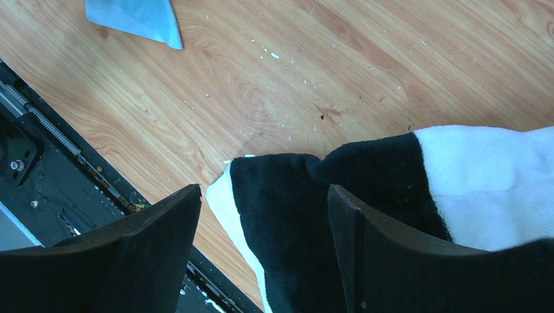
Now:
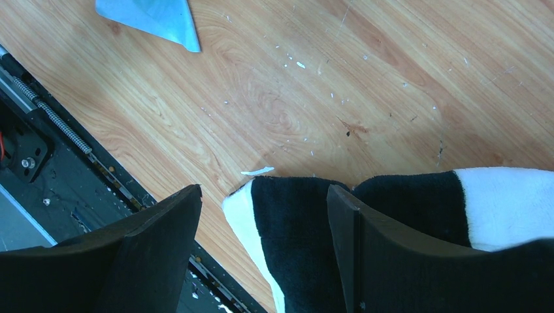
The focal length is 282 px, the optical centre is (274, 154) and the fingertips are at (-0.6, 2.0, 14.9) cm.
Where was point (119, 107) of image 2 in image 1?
[107, 106]
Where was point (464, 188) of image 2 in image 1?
[421, 144]
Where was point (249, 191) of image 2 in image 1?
[228, 172]
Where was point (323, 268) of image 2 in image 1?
[296, 231]
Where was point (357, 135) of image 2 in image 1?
[330, 118]
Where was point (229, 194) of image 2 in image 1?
[212, 183]
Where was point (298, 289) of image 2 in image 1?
[273, 254]
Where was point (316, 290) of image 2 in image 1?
[289, 251]
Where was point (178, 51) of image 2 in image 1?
[162, 50]
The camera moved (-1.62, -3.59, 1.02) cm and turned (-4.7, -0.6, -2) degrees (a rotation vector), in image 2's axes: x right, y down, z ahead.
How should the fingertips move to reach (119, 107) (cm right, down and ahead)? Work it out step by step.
Same point in image 1: (107, 106)
Lens distortion: small
Corrected for the turn = (107, 106) rotated by (4.7, 0.6, 2) degrees = (110, 76)
Disparity in y = 76 - 107 = -31 px
Pixels from centre = 76 - 154 = -78 px
Depth = (focal length × move down - pixels from centre × move ahead) / disparity = (282 × (-3.59) - (-78) × 1.02) / (-31) = (-1012.38 - (-79.56)) / (-31) = -932.82 / (-31) = 30.1 cm
Right of the camera ≈ -16.8 cm
Down from the camera ≈ -5.1 cm
From the fingertips = (right, down, depth) - fingertips = (-16.8, -5.1, 30.1) - (-0.6, 2.0, 14.9) = (-16.2, -7.1, 15.2) cm
Is that point where the fingertips would close? no
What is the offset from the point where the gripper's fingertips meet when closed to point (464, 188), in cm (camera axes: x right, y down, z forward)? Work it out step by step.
Same point in image 1: (421, 144)
Lens distortion: small
Corrected for the turn = (421, 144) rotated by (4.7, 0.6, 2) degrees = (426, 126)
Disparity in y = 126 - 188 = -62 px
Pixels from centre = 126 - 154 = -28 px
Depth = (focal length × move down - pixels from centre × move ahead) / disparity = (282 × (-3.59) - (-28) × 1.02) / (-62) = (-1012.38 - (-28.56)) / (-62) = -983.82 / (-62) = 15.9 cm
Right of the camera ≈ 10.9 cm
Down from the camera ≈ 1.9 cm
From the fingertips = (right, down, depth) - fingertips = (10.9, 1.9, 15.9) - (-0.6, 2.0, 14.9) = (11.5, -0.1, 1.0) cm
Is that point where the fingertips would close? no
